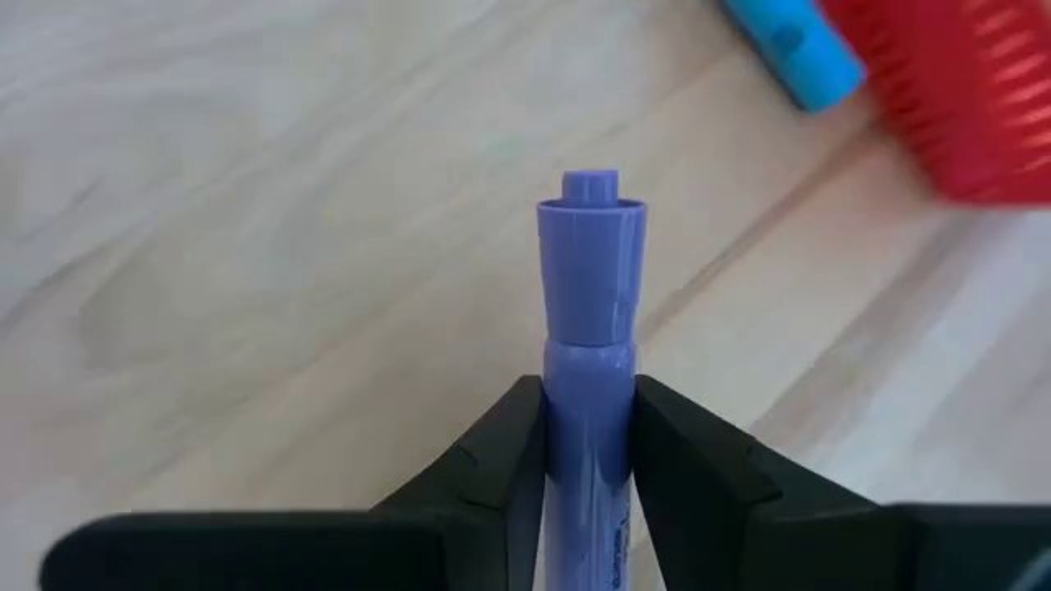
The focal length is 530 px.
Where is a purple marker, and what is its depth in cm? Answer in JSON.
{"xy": [587, 355], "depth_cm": 8.7}
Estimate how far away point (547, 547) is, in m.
0.100
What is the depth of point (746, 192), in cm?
16.2
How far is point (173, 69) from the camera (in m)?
0.114
